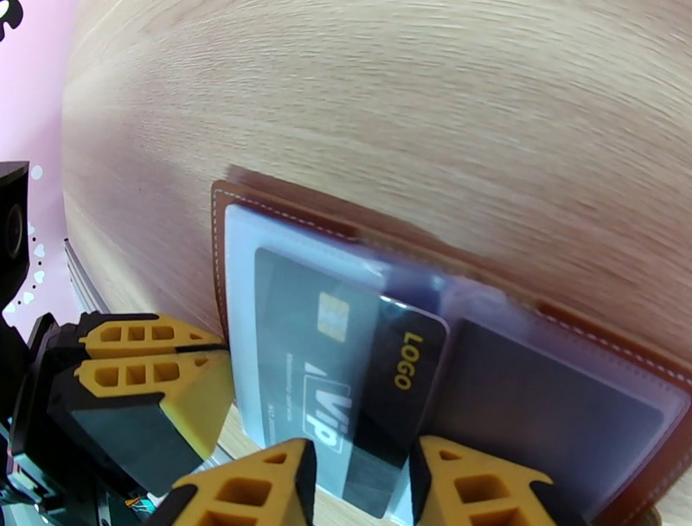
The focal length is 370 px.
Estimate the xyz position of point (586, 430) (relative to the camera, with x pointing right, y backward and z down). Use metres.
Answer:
(0.049, -0.062, 0.035)

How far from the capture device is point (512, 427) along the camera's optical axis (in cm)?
7.4

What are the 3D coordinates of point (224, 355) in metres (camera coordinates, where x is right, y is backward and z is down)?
(-0.051, -0.128, 0.031)

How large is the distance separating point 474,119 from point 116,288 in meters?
0.292

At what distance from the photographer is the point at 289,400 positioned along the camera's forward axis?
0.355 ft

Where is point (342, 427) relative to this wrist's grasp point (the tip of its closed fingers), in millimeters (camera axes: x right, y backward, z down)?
(-8, -8, -4)

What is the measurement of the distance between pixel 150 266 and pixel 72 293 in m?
0.493

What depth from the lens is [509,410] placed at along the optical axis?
73 millimetres

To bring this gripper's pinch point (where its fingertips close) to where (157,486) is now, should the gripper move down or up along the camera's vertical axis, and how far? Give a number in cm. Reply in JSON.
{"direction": "down", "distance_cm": 3.6}

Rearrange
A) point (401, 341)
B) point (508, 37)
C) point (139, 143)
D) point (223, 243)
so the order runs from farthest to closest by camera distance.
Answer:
point (139, 143), point (223, 243), point (401, 341), point (508, 37)

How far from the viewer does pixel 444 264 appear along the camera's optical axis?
0.079m

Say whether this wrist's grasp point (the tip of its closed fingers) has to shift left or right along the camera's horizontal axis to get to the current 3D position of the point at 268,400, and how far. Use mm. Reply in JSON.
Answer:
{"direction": "left", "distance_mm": 34}

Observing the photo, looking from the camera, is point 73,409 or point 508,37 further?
point 73,409

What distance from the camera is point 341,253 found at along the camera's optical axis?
0.083 m

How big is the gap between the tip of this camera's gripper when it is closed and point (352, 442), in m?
0.009

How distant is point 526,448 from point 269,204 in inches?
3.81

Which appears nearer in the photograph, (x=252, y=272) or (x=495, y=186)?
(x=495, y=186)

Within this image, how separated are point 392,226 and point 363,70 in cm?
3.8

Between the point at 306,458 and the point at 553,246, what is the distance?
2.91 inches

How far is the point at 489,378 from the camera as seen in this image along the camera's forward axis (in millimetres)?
74

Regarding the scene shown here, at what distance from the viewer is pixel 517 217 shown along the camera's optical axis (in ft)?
0.216

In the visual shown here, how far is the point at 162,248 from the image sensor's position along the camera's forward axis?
6.41 inches

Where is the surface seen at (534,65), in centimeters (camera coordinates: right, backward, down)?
(3.2, -5.4, -3.9)

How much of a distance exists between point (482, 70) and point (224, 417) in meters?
0.138

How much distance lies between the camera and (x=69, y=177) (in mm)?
307

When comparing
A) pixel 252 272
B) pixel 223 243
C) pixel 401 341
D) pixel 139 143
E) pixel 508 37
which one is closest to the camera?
pixel 508 37

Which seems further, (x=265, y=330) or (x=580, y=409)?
(x=265, y=330)
